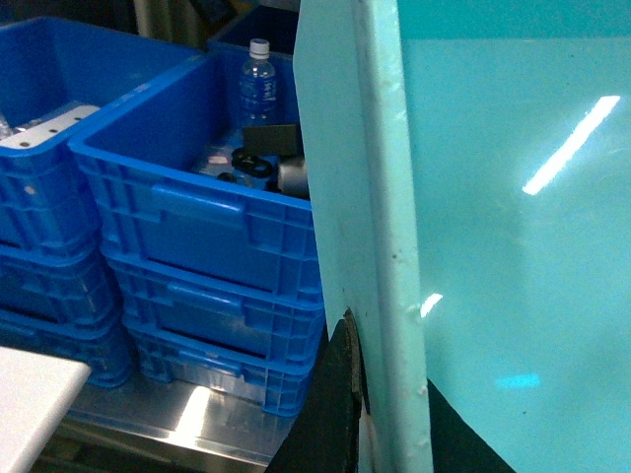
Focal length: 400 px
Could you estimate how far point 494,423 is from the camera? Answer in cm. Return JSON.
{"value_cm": 15.9}
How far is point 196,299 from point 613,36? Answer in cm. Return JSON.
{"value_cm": 48.3}
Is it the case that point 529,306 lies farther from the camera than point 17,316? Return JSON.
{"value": false}
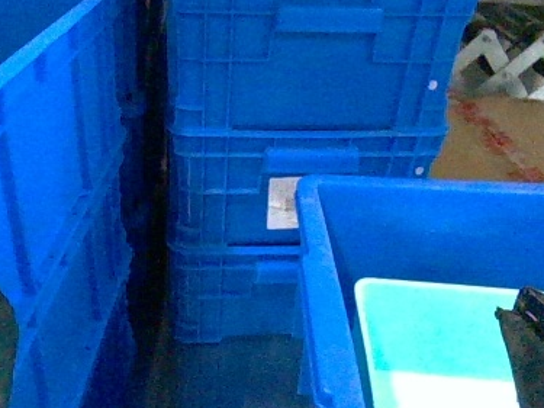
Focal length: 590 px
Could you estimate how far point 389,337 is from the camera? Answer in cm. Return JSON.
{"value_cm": 53.2}
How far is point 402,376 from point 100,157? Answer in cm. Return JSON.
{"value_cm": 34.1}
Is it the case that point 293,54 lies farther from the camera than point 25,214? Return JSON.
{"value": true}
